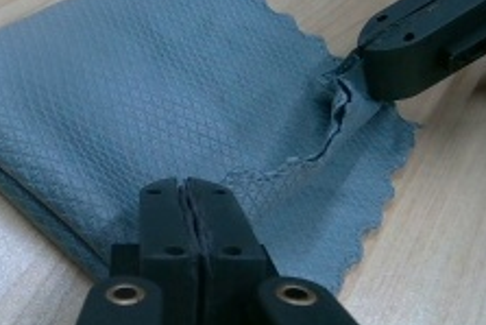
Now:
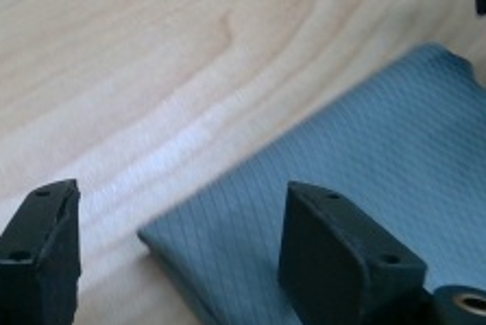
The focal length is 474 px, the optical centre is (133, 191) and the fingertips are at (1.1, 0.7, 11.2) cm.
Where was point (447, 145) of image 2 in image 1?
[194, 8]
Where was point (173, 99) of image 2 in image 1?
out of view
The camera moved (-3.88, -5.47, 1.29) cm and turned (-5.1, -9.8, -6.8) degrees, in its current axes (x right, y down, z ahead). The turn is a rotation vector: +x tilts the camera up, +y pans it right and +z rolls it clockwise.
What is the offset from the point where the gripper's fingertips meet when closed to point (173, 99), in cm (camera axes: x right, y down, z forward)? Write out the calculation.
Match in image 1: out of view, so can't triangulate
Estimated depth ≈ 15.2 cm
Right of the camera = (x - centre x) · depth / focal length = (173 - 133) · 15.2 / 474 = 1.3 cm
Down from the camera = (y - centre y) · depth / focal length = (99 - 191) · 15.2 / 474 = -3.0 cm
Offset = (right, down, depth) - fingertips = (1.3, -3.0, 15.2) - (1.1, 0.7, 11.2) = (0.2, -3.7, 4.0) cm
Would the fingertips close on that exact spot? no
